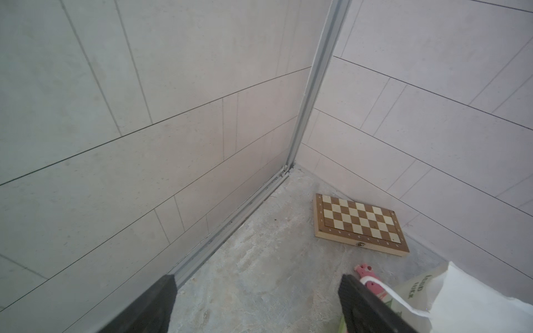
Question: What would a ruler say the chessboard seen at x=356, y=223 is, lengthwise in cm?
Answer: around 24.7 cm

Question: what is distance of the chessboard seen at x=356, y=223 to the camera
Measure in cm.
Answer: around 50.6 cm

